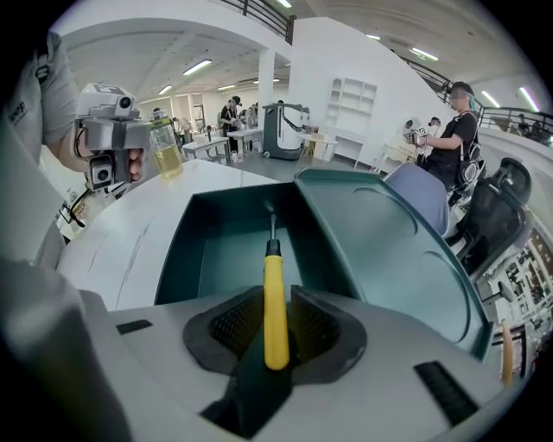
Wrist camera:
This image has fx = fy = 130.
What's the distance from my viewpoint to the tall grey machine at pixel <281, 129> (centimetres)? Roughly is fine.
205
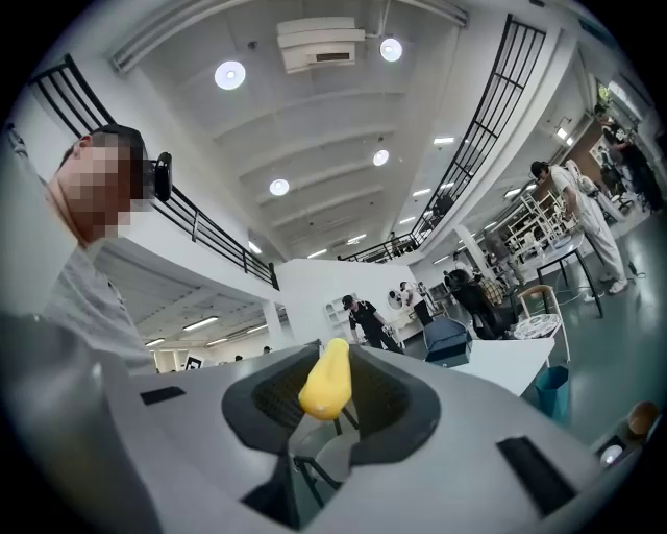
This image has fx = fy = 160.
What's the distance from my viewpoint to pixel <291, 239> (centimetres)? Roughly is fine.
760
